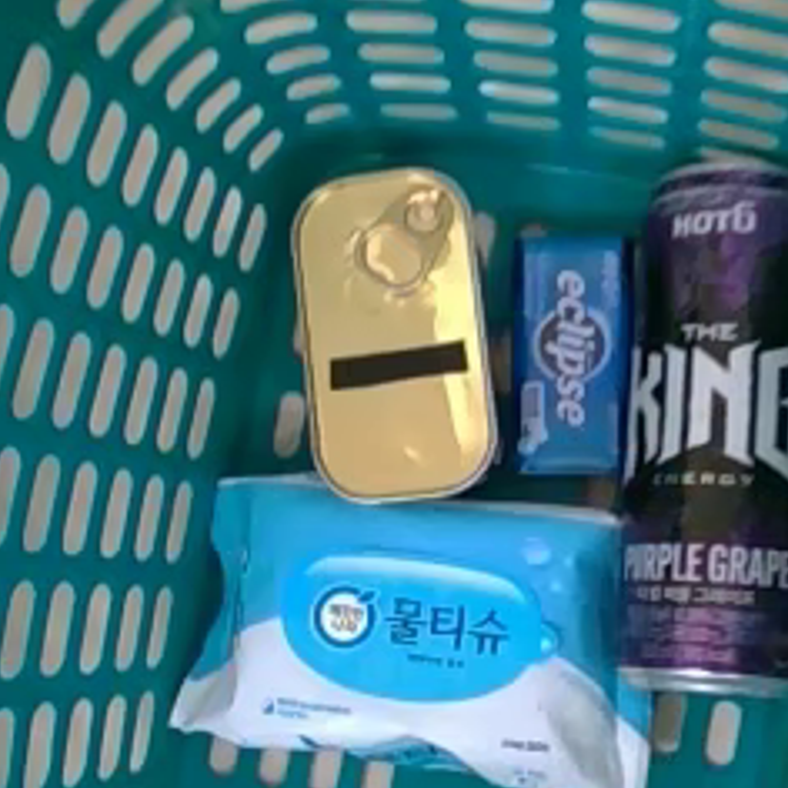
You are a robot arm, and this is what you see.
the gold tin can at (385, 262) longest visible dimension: 0.100 meters
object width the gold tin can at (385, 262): 0.054 meters
